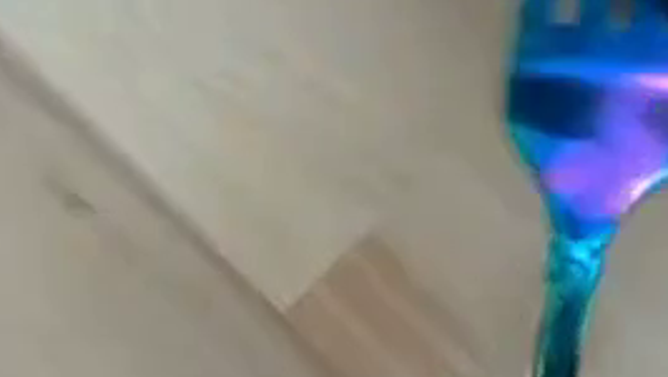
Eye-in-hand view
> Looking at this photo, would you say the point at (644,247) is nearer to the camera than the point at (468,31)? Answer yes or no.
Yes
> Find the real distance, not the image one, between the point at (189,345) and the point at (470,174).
57 mm
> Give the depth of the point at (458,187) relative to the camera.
144 mm
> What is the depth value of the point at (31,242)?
156 mm
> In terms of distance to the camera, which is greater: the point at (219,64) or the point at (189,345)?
The point at (219,64)
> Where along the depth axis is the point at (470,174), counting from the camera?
145 mm
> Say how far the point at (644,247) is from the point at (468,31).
54 mm
